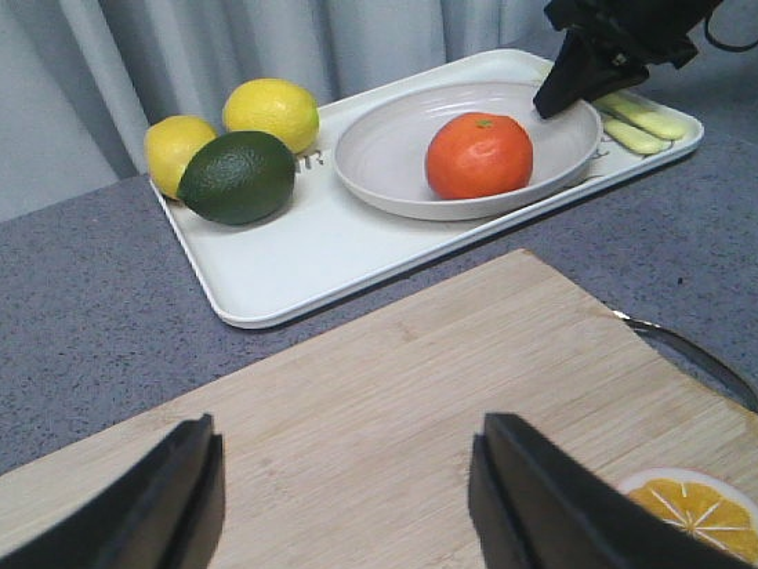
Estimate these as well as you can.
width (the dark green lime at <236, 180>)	7.1 centimetres
